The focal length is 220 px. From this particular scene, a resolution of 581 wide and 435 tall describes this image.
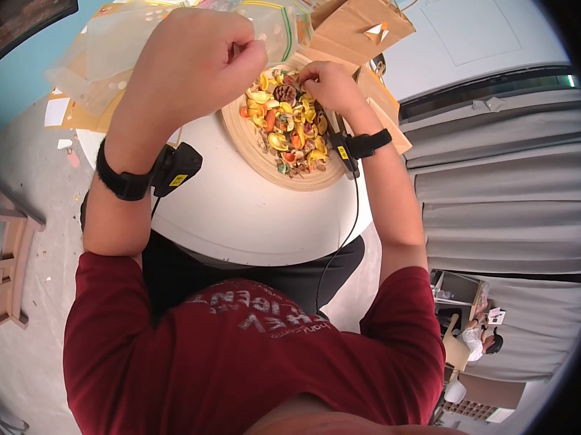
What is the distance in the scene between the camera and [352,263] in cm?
62.9

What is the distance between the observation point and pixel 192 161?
197 mm

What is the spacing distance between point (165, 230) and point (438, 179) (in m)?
2.272

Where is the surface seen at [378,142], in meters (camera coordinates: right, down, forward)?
(0.134, -0.109, 0.301)

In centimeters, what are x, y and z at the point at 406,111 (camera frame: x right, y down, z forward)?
(124.4, -108.1, 191.1)

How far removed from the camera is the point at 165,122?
0.407 feet

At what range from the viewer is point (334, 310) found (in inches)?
53.20

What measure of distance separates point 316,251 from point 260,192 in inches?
6.61

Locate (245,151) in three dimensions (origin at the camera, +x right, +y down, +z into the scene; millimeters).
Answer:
(-67, -100, 322)

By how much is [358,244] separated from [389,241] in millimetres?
288

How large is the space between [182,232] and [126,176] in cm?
17.5

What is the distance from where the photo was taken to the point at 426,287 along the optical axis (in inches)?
10.86

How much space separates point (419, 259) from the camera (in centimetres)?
31.5

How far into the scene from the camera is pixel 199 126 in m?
0.316

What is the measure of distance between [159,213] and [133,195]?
131mm

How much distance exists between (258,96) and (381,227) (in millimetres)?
306

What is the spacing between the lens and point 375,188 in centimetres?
34.7

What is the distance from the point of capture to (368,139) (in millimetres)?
306
